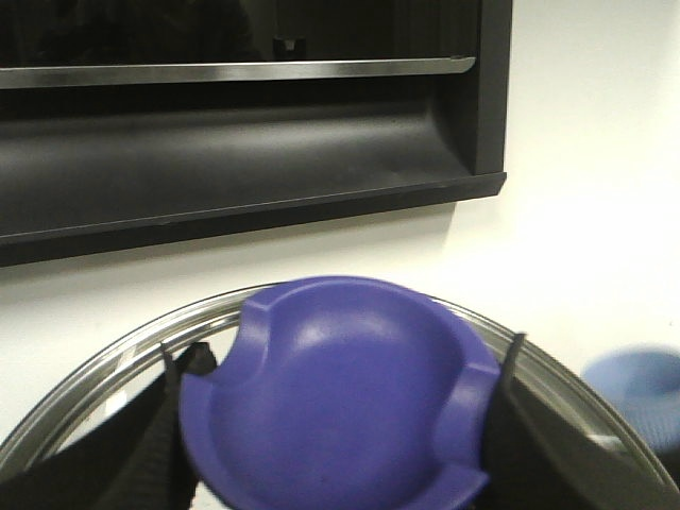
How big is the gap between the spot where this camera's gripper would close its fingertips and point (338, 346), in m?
0.008

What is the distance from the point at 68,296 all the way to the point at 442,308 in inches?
16.43

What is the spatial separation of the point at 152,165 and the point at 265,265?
14.7 centimetres

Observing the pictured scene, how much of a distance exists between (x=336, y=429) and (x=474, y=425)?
0.027m

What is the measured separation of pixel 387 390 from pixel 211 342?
0.090 m

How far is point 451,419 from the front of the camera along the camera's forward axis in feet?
0.332

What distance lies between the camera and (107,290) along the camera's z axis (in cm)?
45.9

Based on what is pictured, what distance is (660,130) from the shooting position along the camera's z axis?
67.1cm

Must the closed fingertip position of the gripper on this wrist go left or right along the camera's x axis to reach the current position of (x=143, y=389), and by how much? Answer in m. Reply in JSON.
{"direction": "left", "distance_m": 0.033}

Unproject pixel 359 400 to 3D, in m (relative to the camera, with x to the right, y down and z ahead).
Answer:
(0.004, 0.034, 0.109)

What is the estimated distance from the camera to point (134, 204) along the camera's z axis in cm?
40.8

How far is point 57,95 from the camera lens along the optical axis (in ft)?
1.292

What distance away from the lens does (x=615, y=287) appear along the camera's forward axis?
2.283 ft

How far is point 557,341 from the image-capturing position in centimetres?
67.3

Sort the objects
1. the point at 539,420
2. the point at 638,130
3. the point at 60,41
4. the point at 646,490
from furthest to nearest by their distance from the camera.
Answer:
the point at 638,130, the point at 60,41, the point at 539,420, the point at 646,490

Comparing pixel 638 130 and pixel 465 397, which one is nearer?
pixel 465 397

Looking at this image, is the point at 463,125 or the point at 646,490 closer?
the point at 646,490

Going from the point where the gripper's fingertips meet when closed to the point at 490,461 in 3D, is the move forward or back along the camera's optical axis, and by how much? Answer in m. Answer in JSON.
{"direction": "back", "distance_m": 0.020}

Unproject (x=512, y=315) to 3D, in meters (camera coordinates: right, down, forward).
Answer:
(0.209, 0.098, 0.638)

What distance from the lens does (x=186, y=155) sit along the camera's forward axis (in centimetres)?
42.8

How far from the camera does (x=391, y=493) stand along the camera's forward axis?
9.4 centimetres

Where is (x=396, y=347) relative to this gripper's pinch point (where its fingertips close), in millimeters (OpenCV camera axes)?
(13, -8, 0)

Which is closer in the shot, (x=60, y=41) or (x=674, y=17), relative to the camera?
(x=60, y=41)

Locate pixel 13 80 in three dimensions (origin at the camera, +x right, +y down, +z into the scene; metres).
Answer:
(-0.222, -0.104, 0.359)

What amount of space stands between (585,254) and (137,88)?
0.549m

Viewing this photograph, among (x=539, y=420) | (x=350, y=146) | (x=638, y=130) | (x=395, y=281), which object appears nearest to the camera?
(x=539, y=420)

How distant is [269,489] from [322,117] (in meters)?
0.415
